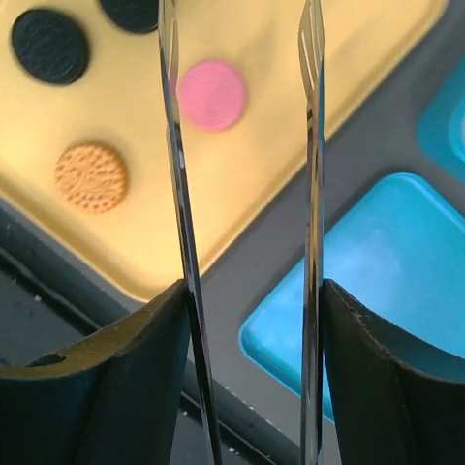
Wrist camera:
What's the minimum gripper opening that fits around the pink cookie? 0.04 m
